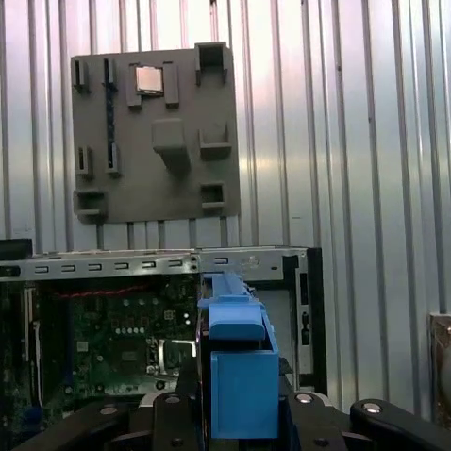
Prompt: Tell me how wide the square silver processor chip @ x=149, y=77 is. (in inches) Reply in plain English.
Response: The width across the square silver processor chip @ x=149, y=77 works out to 1.2 inches.

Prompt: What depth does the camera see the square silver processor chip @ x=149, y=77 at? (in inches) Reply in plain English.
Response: The square silver processor chip @ x=149, y=77 appears at a camera distance of 18.5 inches.

